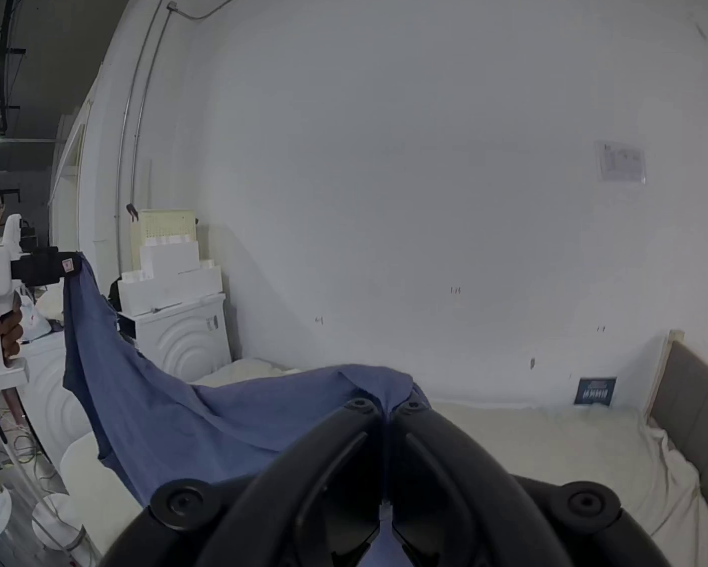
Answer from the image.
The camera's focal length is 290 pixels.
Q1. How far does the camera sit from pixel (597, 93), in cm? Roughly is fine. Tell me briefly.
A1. Pixel (597, 93) sits 65 centimeters from the camera.

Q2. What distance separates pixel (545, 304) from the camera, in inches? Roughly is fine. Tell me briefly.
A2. The depth of pixel (545, 304) is 36 inches.

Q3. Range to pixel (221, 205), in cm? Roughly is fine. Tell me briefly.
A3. From where the picture was taken, pixel (221, 205) is about 163 centimeters away.

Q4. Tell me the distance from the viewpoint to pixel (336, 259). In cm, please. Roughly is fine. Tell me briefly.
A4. The estimated depth of pixel (336, 259) from the camera is 130 centimeters.

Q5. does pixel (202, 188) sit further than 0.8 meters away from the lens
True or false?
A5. true

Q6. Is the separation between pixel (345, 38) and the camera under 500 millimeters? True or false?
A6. false

